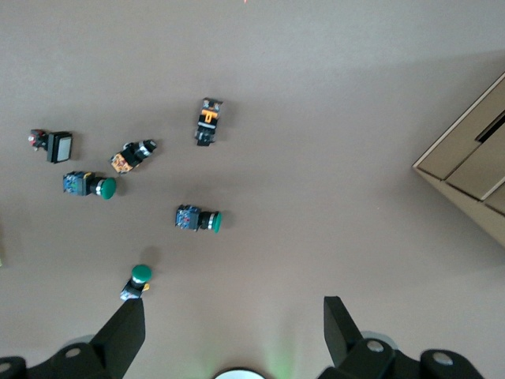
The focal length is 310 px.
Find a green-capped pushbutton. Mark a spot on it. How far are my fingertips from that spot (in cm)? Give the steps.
Where the fingertips would meet: pixel (234, 302), depth ≈ 16.4 cm
Green-capped pushbutton: pixel (140, 272), depth ≈ 58.4 cm
Forward = object depth - fingertip depth = 58.4 - 16.4 = 42.0 cm
Right of the fingertips ≈ -20.7 cm
Down from the fingertips ≈ 9.8 cm
Distance = √(forward² + right² + down²) = √(42.0² + (-20.7)² + 9.8²) = 47.8 cm
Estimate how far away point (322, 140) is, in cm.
51.6
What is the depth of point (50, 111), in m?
0.503
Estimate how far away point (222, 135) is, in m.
0.515
